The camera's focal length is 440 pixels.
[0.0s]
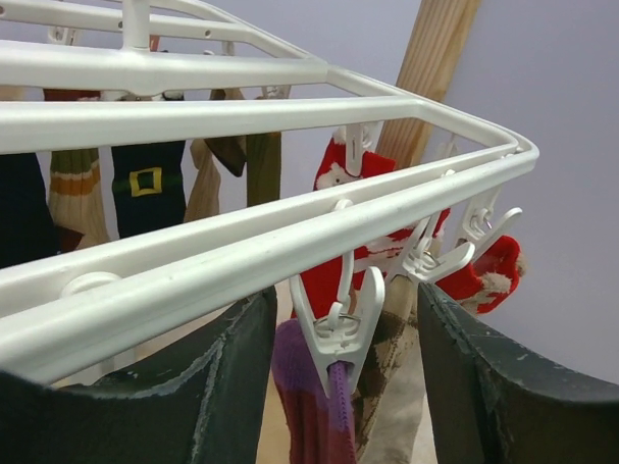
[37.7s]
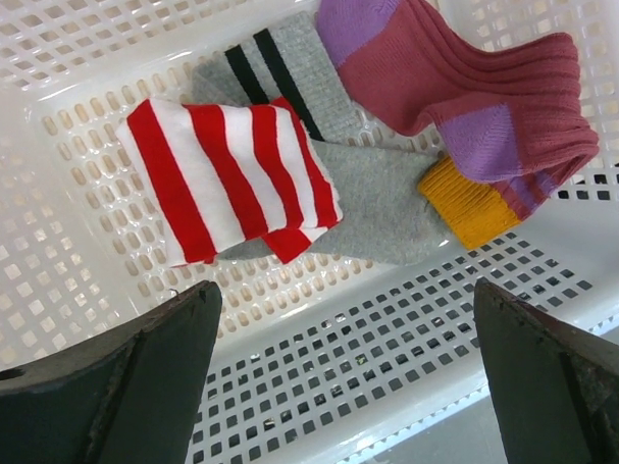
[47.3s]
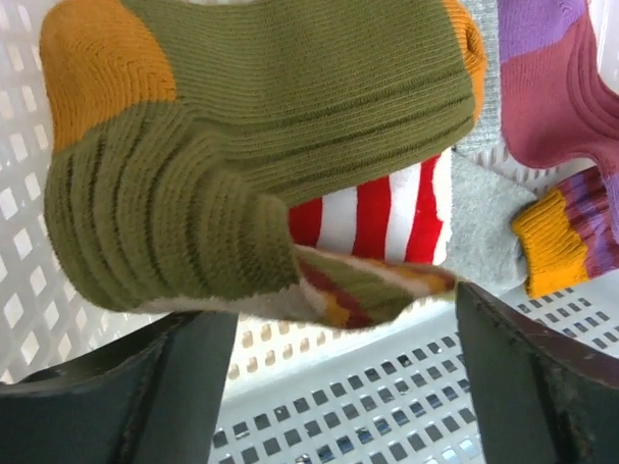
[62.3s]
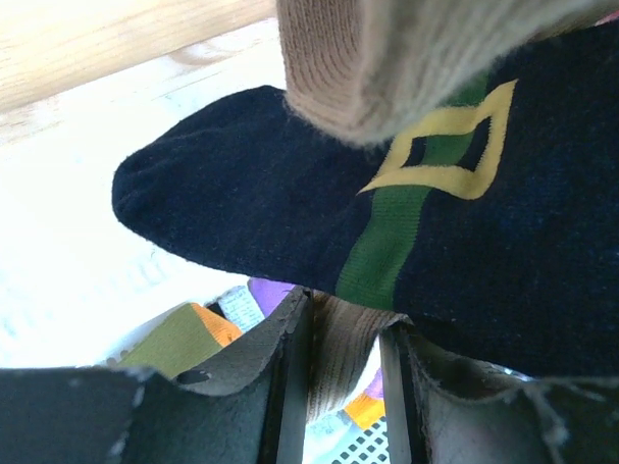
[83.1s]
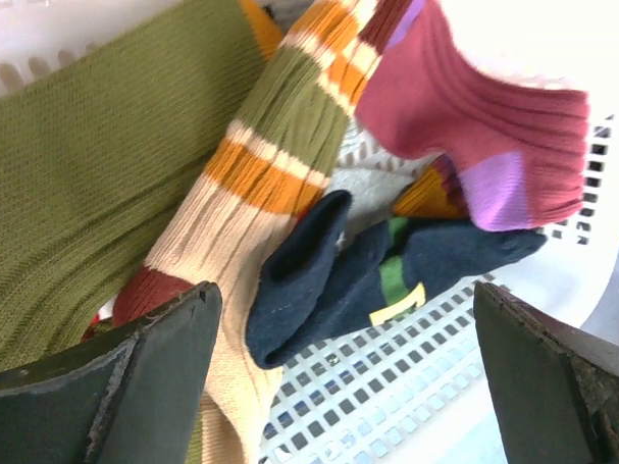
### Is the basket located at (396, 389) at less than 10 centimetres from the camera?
no

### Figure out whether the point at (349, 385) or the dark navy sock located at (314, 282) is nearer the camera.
the dark navy sock located at (314, 282)

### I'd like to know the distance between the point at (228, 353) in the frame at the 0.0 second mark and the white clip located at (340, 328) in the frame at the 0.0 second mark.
roughly 10.5 centimetres

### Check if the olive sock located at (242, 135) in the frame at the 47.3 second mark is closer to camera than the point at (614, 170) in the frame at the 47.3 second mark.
yes

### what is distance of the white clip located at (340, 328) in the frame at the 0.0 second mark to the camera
roughly 19.1 centimetres

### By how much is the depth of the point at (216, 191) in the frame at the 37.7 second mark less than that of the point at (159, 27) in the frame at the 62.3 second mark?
12.5 centimetres

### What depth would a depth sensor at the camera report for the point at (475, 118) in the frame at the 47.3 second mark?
roughly 17.9 centimetres

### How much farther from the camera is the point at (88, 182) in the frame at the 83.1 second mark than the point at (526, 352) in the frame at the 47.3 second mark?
6.8 centimetres

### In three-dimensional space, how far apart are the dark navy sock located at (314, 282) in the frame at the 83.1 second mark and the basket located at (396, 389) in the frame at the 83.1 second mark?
roughly 10.1 centimetres

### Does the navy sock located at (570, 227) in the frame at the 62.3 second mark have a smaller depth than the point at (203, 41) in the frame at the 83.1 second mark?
yes

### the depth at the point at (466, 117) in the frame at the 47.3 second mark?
roughly 17.3 centimetres

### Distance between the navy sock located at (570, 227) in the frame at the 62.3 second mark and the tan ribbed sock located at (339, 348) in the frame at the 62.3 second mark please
roughly 6.7 centimetres

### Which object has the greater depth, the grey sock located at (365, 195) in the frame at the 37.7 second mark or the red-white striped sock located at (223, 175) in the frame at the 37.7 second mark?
the grey sock

